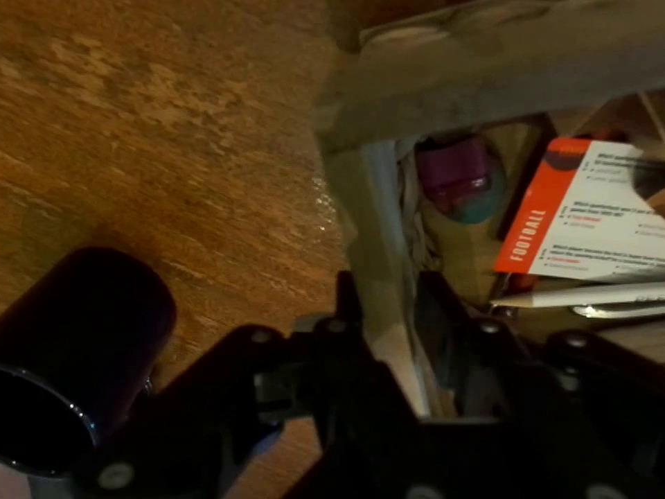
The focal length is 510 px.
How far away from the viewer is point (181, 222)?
10.67 inches

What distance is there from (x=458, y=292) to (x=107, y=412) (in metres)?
0.180

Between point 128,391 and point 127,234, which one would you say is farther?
point 127,234

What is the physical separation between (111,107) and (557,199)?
20.9 centimetres

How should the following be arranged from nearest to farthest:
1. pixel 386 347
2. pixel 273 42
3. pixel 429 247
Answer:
1. pixel 386 347
2. pixel 273 42
3. pixel 429 247

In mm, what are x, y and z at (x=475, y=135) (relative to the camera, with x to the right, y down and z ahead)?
(60, -48, 219)

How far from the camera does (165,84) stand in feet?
0.762

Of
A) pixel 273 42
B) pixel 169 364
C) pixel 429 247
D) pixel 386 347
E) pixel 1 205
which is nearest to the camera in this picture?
pixel 386 347

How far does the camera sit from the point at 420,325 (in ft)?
0.558

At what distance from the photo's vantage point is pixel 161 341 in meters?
0.288

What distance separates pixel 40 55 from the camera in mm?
232

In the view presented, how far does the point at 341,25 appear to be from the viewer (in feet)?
0.691

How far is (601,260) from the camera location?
0.240m

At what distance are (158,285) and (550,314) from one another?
21.1 cm

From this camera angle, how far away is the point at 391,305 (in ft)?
0.476

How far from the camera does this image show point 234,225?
0.268 m

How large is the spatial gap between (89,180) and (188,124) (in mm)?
69

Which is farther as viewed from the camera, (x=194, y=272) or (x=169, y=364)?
(x=169, y=364)

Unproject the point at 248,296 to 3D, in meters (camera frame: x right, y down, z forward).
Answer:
(-0.049, 0.027, 0.293)

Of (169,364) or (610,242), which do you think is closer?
(610,242)

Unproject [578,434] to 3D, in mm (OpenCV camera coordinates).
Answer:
(40, 30, 86)

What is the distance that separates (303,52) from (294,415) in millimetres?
157

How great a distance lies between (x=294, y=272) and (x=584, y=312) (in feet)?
0.475
